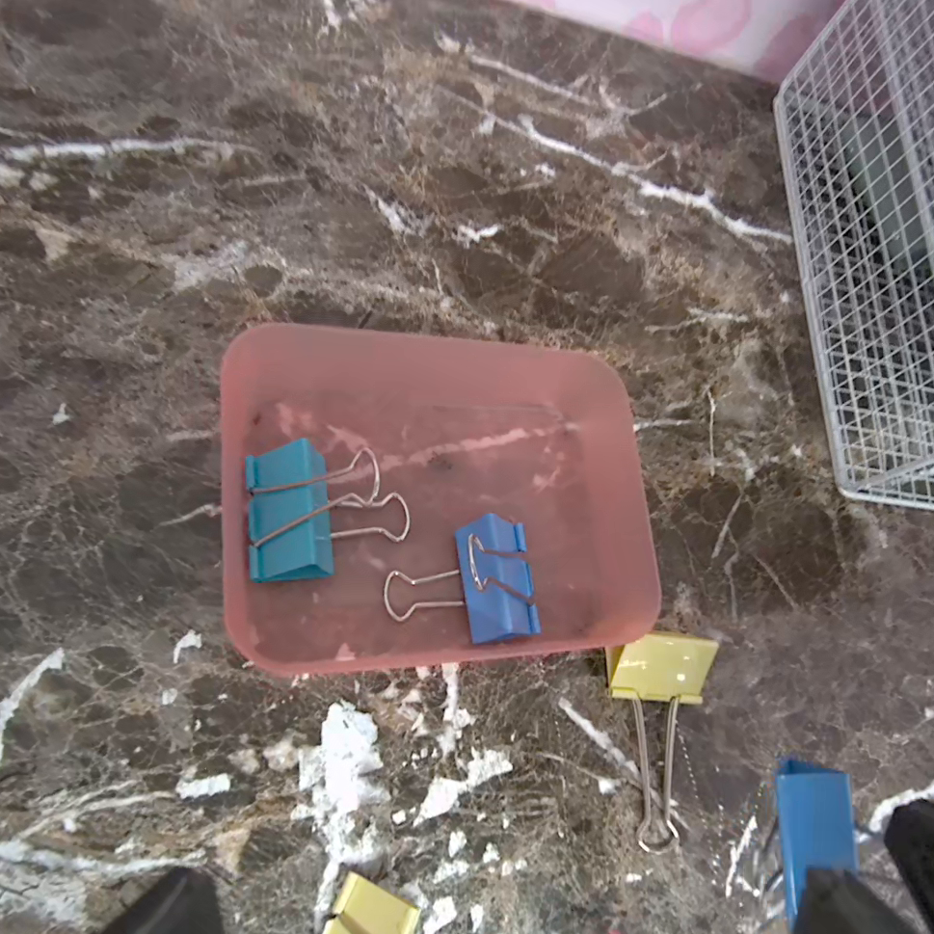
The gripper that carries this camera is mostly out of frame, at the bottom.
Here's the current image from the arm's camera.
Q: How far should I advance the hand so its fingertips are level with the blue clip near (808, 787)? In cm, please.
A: Estimated 10.5 centimetres.
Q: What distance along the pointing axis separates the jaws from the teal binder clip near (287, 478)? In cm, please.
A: It's 18.8 centimetres.
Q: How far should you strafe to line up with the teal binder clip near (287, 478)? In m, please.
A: Roughly 0.091 metres left for the teal binder clip near (287, 478).
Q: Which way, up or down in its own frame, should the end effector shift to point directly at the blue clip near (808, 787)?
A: In gripper coordinates, the vertical direction toward the blue clip near (808, 787) is down.
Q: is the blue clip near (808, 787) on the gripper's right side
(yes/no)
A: yes
